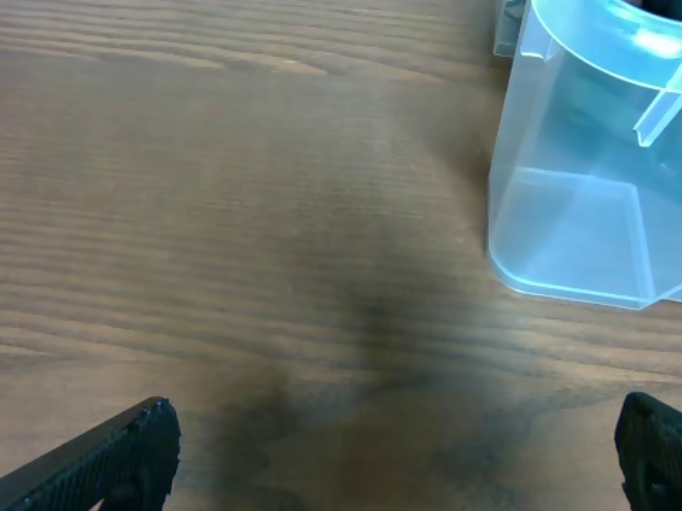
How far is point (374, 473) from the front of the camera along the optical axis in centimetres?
17.2

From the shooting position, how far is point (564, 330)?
19.8 cm

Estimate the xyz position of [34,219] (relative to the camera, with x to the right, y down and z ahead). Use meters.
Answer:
(-0.145, -0.017, 0.234)

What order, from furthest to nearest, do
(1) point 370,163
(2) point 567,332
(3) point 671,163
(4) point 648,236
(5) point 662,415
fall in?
(1) point 370,163 > (2) point 567,332 > (4) point 648,236 > (3) point 671,163 > (5) point 662,415

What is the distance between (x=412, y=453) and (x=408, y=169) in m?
0.142

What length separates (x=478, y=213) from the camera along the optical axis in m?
0.231

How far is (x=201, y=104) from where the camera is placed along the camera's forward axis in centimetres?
27.3

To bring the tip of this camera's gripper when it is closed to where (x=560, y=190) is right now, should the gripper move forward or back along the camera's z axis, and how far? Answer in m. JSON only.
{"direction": "forward", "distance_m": 0.051}

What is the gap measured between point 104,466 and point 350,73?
260mm

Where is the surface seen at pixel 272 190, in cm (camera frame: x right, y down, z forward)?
(-3.4, -3.3, 24.0)

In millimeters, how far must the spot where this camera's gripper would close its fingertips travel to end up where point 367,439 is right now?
92

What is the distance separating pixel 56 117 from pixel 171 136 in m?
0.066

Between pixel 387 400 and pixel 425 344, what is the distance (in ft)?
0.097

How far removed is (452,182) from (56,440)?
20.6 centimetres

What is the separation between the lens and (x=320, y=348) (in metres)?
0.198

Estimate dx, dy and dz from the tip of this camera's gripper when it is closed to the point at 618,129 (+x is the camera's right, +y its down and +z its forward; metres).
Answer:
(0.066, -0.068, 0.021)

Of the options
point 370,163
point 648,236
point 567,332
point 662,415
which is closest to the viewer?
point 662,415

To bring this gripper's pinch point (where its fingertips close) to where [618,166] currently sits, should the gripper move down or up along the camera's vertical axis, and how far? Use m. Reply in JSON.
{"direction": "up", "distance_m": 0.060}

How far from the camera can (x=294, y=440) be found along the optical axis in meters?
0.179

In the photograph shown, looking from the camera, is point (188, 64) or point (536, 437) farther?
point (188, 64)

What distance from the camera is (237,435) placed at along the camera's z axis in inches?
7.12

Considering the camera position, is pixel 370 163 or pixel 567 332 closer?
pixel 567 332

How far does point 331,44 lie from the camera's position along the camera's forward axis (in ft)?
0.985

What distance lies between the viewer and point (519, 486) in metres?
0.168

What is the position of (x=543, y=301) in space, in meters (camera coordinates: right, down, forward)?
(0.094, 0.021, 0.205)

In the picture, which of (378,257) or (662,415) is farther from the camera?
(378,257)

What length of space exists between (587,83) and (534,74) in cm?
1.9
